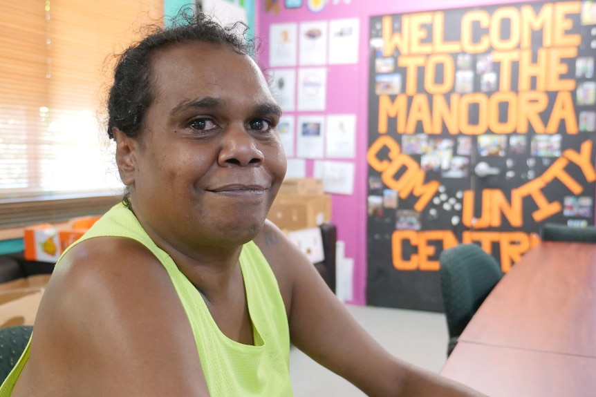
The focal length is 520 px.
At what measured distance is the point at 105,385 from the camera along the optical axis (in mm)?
706

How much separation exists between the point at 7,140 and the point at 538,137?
355cm

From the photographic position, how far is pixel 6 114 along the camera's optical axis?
2.70 m

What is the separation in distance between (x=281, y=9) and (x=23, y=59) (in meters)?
2.49

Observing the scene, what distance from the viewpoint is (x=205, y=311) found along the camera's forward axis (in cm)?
86

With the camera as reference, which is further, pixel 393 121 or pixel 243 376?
pixel 393 121

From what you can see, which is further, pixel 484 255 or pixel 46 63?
pixel 46 63

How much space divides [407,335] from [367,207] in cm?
119

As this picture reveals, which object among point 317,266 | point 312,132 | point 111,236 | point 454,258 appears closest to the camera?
point 111,236

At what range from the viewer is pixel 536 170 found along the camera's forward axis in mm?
3988

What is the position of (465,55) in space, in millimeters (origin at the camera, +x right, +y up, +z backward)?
(1315, 1122, -4094)

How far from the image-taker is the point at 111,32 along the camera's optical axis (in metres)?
3.35

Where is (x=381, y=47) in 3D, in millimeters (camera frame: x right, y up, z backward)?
(690, 1254, -4324)

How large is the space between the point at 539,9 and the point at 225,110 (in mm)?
3804

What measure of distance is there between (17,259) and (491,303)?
7.42ft

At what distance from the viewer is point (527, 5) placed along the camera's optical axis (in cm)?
392

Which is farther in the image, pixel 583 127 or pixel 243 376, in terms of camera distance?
pixel 583 127

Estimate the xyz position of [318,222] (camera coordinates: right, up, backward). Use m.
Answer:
(0.16, -0.19, -4.06)

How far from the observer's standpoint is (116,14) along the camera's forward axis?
3.38 metres

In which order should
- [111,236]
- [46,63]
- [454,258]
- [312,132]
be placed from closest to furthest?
[111,236] → [454,258] → [46,63] → [312,132]

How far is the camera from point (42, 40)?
2900 mm

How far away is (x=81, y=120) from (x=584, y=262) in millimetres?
2860

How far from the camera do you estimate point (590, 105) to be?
3846mm
